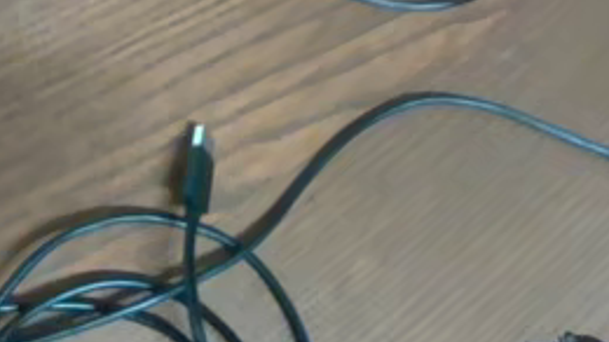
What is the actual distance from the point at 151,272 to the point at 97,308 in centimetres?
2.6

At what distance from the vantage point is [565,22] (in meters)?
0.428

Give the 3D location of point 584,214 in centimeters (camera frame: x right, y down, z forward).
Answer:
(13.8, 2.1, 39.3)

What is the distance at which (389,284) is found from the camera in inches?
13.76

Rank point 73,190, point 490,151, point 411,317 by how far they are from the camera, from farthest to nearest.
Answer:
point 490,151, point 411,317, point 73,190

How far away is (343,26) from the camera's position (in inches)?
15.07

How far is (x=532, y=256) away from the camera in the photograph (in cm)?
37.7

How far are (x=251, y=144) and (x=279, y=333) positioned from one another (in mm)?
84

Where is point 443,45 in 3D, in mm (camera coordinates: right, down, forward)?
(72, -66, 399)

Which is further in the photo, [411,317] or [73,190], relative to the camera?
[411,317]

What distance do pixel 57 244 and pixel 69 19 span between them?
10.5 cm

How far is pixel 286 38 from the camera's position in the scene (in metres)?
0.371

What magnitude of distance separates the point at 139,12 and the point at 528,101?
20.4cm

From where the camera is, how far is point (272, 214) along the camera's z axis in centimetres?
34.2

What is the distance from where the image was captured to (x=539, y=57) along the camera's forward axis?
0.415 meters

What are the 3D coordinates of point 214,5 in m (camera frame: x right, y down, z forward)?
(-0.044, -0.080, 0.364)

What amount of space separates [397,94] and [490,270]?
0.309 feet

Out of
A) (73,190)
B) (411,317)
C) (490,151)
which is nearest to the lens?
(73,190)

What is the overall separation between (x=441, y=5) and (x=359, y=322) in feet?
0.567

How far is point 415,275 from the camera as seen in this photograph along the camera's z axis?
0.355 m

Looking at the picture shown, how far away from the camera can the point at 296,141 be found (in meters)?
0.356

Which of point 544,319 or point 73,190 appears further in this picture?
point 544,319
